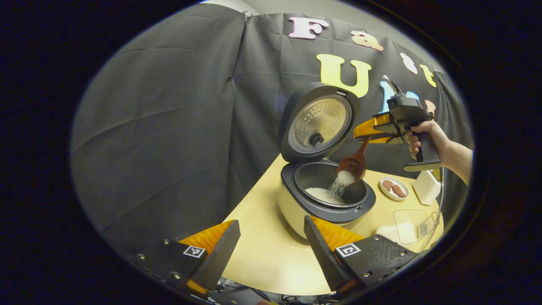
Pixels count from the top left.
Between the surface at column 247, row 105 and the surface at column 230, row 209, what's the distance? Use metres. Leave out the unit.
0.917
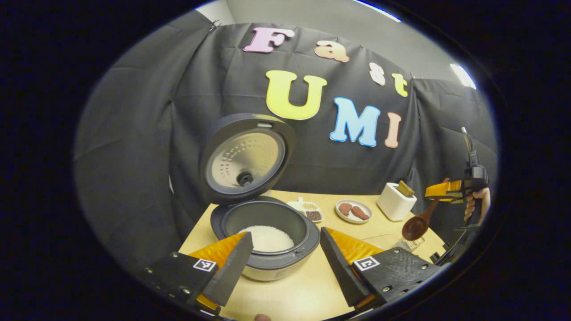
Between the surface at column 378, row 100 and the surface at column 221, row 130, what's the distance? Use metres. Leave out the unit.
1.050
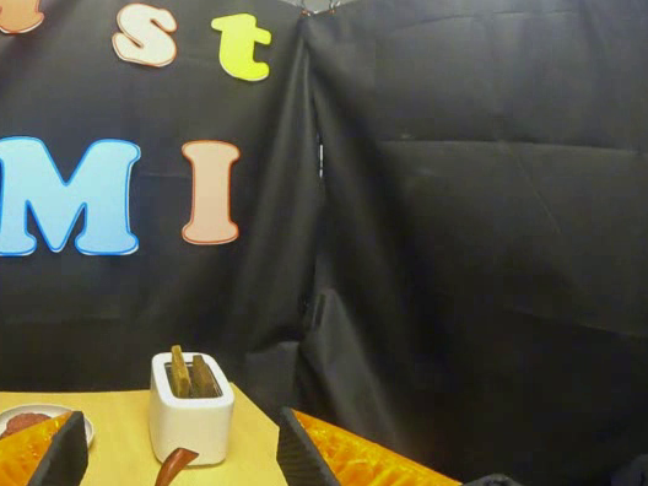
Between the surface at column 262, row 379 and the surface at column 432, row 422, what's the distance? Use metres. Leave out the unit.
0.530
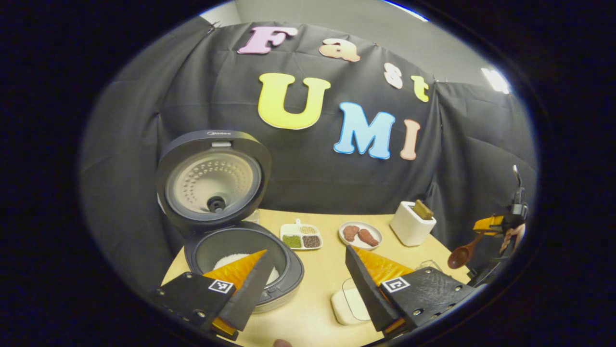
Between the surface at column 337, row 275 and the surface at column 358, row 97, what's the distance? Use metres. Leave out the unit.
0.935
